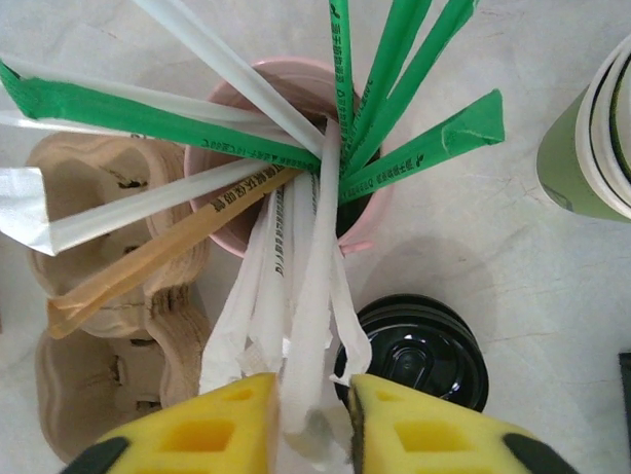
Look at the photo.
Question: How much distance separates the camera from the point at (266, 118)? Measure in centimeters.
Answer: 20.2 cm

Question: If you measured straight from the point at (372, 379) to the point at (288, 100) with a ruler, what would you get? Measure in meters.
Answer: 0.171 m

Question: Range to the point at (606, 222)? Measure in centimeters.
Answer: 25.6 cm

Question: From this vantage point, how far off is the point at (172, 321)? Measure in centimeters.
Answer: 24.4 cm

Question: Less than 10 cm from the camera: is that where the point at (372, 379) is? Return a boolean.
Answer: true

